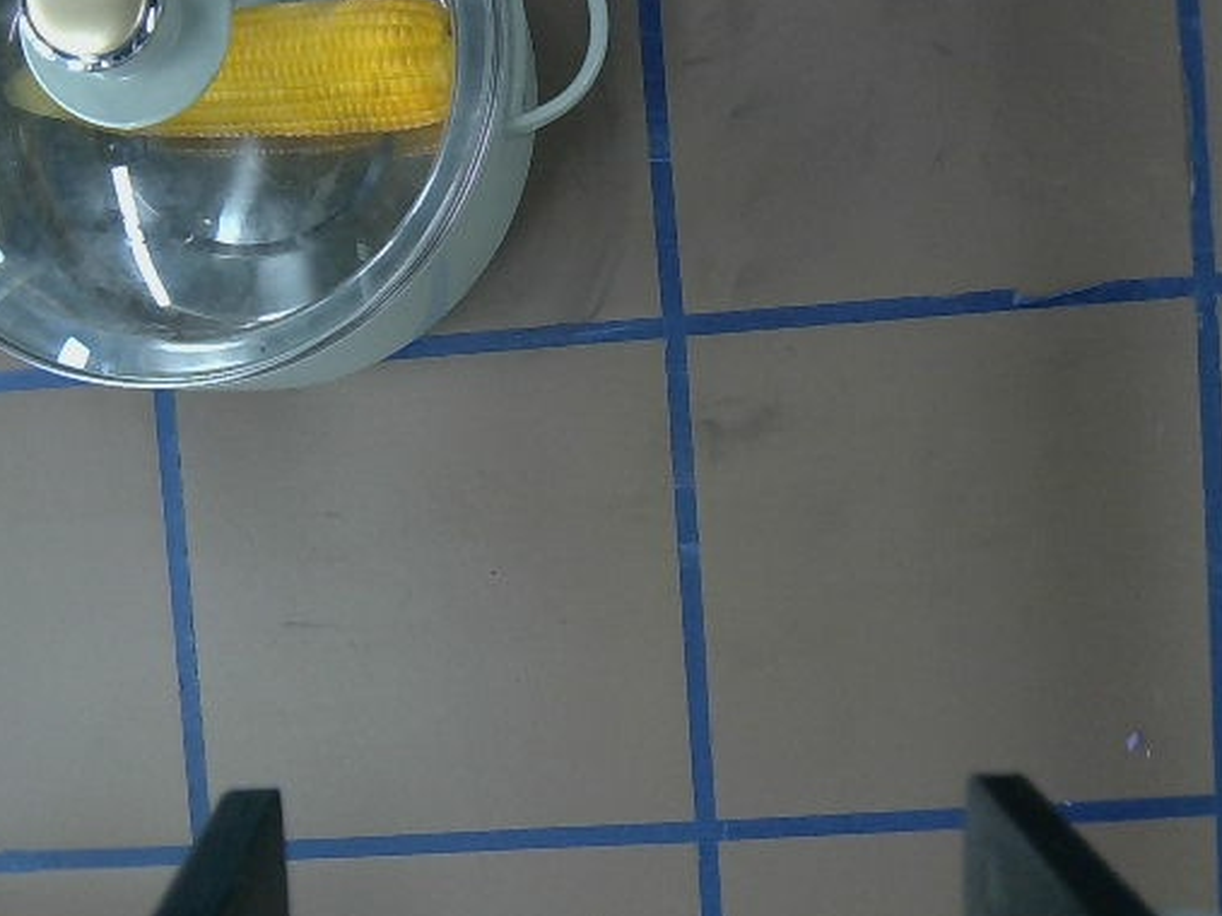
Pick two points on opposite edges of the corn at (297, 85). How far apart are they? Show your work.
Actual span ≈ 5.0 cm
Opposite edges: (293, 4), (301, 136)
Apparent span = √((301 - 293)² + (136 - 4)²) = 132 px
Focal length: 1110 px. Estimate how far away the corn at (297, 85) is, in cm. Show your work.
Depth = focal length × actual span / apparent span = 1110 × 5.0 / 132 = 42.0 cm
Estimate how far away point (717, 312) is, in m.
0.512
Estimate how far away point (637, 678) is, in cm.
52.4
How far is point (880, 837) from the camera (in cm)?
52.0
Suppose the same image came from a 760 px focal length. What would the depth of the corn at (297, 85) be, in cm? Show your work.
Depth = focal length × actual span / apparent span = 760 × 5.0 / 132 = 28.8 cm
